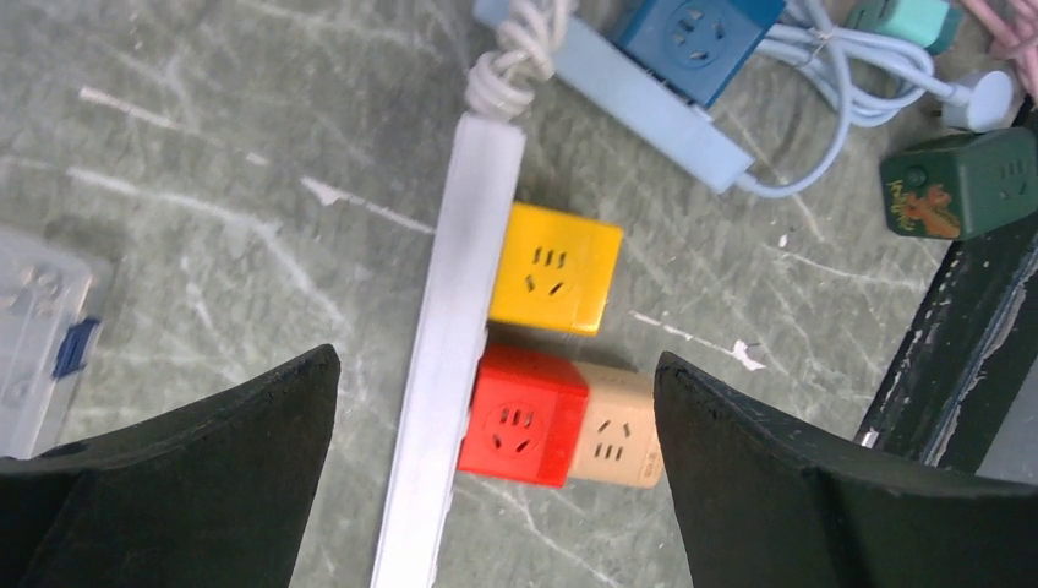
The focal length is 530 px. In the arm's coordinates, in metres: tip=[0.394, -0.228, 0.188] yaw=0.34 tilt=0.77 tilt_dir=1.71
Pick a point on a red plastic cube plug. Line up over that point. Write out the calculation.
Red plastic cube plug: at (531, 388)
Spot straight below the gripper: (465, 308)
Gap right in the image ~ 0.036 m
Gap up in the image ~ -0.046 m
Image right, in the arm's axes = (cos(yaw), sin(yaw)) = (cos(0.34), sin(0.34)) = (0.943, 0.333)
Image up, in the arm's axes = (-sin(yaw), cos(yaw)) = (-0.333, 0.943)
Move = gap right * image right + gap up * image up = 0.036 * (0.943, 0.333) + (-0.046) * (-0.333, 0.943) = (0.049, -0.031) m
New position = tip + move = (0.394, -0.228) + (0.049, -0.031) = (0.443, -0.259) m
Length of the move = sqrt(0.049**2 + (-0.031)**2) = 0.058 m
Already lined up (within 0.02 m)? 0.058 >= 0.02, so no
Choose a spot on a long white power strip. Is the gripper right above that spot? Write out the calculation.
Long white power strip: at (487, 140)
Spot straight below the gripper: (465, 308)
Gap right in the image ~ 0.010 m
Gap up in the image ~ 0.074 m
Image right, in the arm's axes = (cos(yaw), sin(yaw)) = (cos(0.34), sin(0.34)) = (0.943, 0.333)
Image up, in the arm's axes = (-sin(yaw), cos(yaw)) = (-0.333, 0.943)
Move = gap right * image right + gap up * image up = 0.010 * (0.943, 0.333) + 0.074 * (-0.333, 0.943) = (-0.015, 0.073) m
New position = tip + move = (0.394, -0.228) + (-0.015, 0.073) = (0.379, -0.155) m
Length of the move = sqrt((-0.015)**2 + 0.073**2) = 0.075 m
Lined up (within 0.02 m)? 0.075 >= 0.02, so no
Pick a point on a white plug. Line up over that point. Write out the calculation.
White plug: at (974, 110)
Spot straight below the gripper: (465, 308)
Gap right in the image ~ 0.318 m
Gap up in the image ~ 0.111 m
Image right, in the arm's axes = (cos(yaw), sin(yaw)) = (cos(0.34), sin(0.34)) = (0.943, 0.333)
Image up, in the arm's axes = (-sin(yaw), cos(yaw)) = (-0.333, 0.943)
Move = gap right * image right + gap up * image up = 0.318 * (0.943, 0.333) + 0.111 * (-0.333, 0.943) = (0.263, 0.211) m
New position = tip + move = (0.394, -0.228) + (0.263, 0.211) = (0.657, -0.017) m
Length of the move = sqrt(0.263**2 + 0.211**2) = 0.337 m
Already lined up (within 0.02 m)? 0.337 >= 0.02, so no
